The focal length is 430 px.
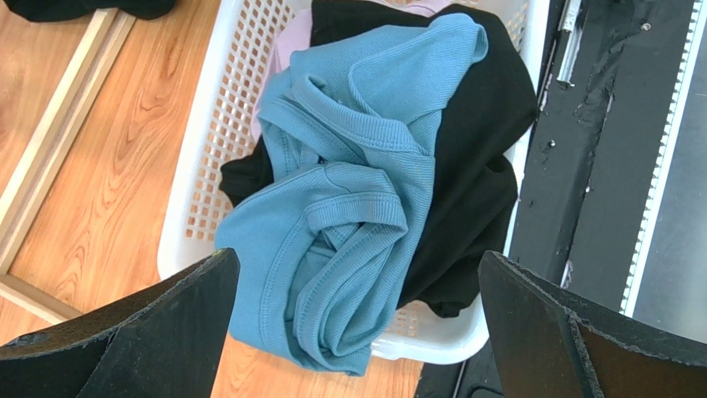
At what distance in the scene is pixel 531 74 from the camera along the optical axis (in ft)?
1.076

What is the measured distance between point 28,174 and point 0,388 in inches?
19.55

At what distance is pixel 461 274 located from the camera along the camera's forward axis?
0.301 meters

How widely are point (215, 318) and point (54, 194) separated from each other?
46.3 cm

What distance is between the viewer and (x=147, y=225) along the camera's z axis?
46.3 centimetres

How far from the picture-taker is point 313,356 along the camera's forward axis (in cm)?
28.2

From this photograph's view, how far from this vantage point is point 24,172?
1.458ft

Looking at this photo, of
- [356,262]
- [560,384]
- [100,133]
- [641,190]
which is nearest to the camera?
[560,384]

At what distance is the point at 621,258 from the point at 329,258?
0.923 feet

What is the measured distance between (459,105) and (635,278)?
9.88 inches

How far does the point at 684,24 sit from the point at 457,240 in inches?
13.78

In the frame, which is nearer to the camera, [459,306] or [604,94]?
[459,306]

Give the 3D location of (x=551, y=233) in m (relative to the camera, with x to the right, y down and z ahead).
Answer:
(0.190, 0.033, 0.406)

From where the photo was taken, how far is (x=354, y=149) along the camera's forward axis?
295 millimetres

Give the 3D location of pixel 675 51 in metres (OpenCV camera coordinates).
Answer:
(0.319, -0.146, 0.418)

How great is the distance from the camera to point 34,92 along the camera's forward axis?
1.663ft

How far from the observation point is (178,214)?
0.348 meters

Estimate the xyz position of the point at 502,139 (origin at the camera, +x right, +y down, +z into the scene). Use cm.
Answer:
(10.6, -4.2, 30.3)

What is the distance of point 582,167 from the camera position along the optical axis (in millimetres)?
412

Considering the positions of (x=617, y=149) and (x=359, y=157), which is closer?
(x=359, y=157)

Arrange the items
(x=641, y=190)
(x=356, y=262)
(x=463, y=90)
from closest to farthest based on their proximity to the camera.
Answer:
1. (x=356, y=262)
2. (x=463, y=90)
3. (x=641, y=190)

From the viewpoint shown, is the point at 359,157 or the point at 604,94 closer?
the point at 359,157

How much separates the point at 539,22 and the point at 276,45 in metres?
0.235
